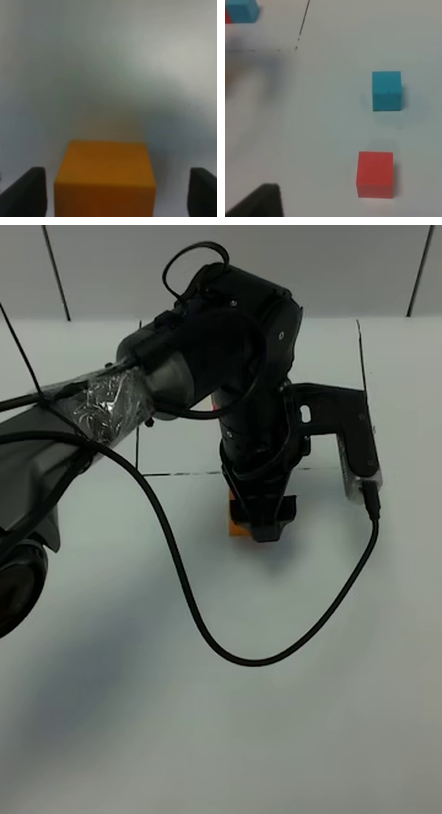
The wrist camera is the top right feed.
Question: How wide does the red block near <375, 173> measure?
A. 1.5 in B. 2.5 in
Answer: A. 1.5 in

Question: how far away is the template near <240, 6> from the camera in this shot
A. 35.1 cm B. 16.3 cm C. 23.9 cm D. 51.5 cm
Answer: D. 51.5 cm

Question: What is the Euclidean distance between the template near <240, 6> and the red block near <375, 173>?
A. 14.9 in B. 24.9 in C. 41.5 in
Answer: A. 14.9 in

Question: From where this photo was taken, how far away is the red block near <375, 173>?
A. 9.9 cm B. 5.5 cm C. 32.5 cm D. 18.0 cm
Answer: C. 32.5 cm

